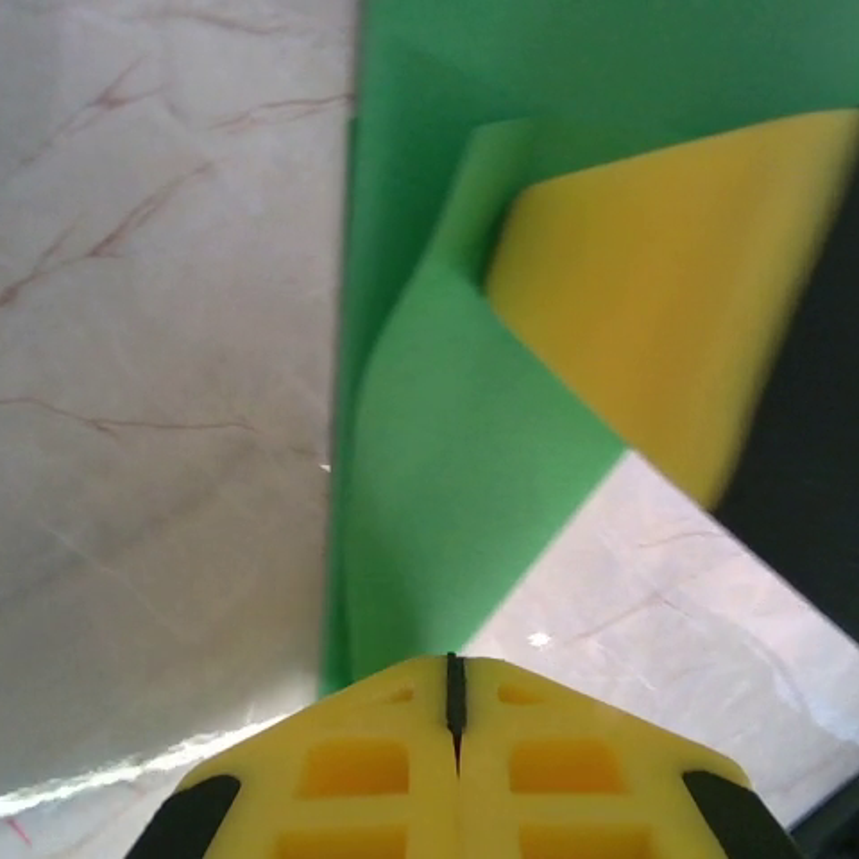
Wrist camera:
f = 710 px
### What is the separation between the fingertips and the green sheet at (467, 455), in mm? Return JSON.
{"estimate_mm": 33}

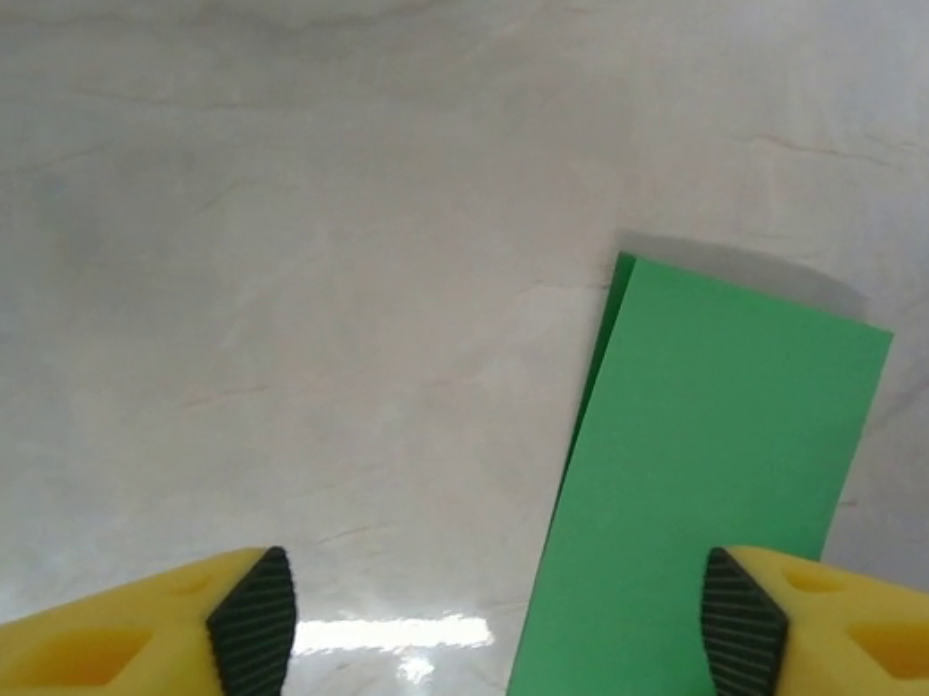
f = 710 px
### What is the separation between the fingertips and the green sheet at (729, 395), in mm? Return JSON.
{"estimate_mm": 126}

